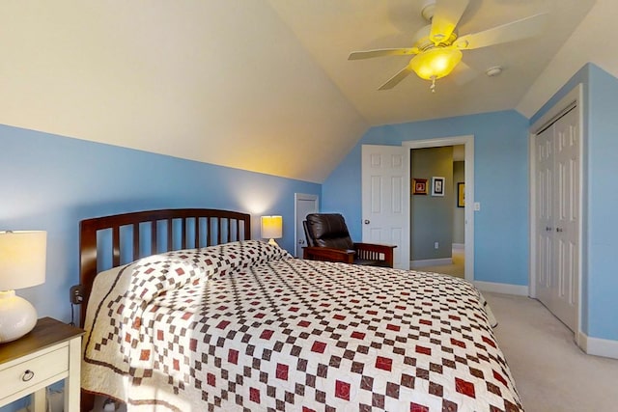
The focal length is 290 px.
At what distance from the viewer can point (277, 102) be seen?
2617 mm

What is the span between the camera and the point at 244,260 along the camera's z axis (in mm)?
2088

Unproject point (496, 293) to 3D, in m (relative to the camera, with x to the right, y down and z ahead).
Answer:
(2.45, 1.14, 3.79)

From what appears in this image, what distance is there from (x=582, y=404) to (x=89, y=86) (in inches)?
127

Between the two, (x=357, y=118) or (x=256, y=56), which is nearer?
(x=256, y=56)

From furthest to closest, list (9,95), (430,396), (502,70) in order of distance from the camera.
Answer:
(502,70) → (9,95) → (430,396)

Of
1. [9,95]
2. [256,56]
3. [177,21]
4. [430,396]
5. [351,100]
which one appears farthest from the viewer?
[351,100]

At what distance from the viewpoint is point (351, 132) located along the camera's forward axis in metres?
4.21

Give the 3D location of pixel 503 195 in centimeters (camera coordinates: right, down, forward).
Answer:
(257, -14, 385)

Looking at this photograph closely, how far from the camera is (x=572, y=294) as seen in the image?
2.62 metres

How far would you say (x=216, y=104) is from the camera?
2.16m

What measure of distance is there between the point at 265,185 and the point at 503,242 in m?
3.20

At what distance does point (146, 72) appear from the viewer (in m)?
1.67

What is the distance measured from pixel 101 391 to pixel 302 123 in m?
2.67

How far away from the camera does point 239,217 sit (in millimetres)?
2807

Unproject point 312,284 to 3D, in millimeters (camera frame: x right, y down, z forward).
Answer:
(20, 457, 1701)

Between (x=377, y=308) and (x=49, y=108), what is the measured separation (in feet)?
6.17

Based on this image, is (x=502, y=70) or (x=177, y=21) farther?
(x=502, y=70)

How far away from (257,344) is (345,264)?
4.33 feet

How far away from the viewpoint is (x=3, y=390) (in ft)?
3.33

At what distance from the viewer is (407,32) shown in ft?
6.88

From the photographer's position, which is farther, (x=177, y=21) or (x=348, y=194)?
(x=348, y=194)

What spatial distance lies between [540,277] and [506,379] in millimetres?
3335
